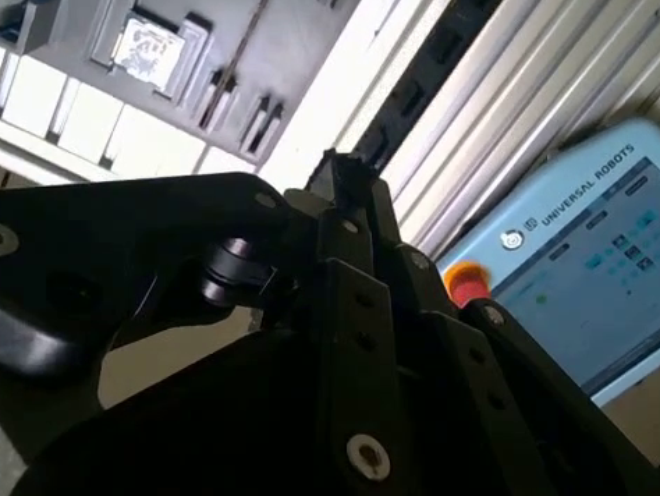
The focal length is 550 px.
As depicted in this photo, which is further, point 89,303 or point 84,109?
point 84,109

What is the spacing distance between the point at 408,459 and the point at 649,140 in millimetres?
380

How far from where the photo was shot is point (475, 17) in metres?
0.139

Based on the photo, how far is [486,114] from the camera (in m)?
0.389

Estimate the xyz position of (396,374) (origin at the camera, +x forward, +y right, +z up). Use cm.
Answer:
(8.0, 1.0, -1.8)

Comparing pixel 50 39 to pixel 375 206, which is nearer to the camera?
pixel 375 206

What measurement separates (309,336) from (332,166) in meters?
0.072

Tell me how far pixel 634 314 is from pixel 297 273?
1.412ft

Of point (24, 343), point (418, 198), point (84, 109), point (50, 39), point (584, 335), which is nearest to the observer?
point (24, 343)

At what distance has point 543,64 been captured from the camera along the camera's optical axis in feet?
1.214

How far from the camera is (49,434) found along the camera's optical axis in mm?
64

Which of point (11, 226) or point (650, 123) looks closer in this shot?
point (11, 226)

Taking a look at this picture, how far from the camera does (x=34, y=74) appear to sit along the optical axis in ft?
1.187

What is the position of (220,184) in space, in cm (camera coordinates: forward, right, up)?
(10.7, -2.1, 1.2)

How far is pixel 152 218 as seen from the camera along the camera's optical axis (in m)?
0.089

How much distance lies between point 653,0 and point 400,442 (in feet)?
1.293

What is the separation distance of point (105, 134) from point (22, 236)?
0.344m

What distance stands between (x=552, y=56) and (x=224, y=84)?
0.729ft

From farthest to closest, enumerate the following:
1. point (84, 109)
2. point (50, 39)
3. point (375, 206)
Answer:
1. point (84, 109)
2. point (50, 39)
3. point (375, 206)

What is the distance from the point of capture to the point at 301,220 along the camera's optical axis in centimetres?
11.8

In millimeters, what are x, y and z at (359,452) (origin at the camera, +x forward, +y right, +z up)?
(65, 3, -23)

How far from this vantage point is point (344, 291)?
92 millimetres

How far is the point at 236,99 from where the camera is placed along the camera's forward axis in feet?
1.214
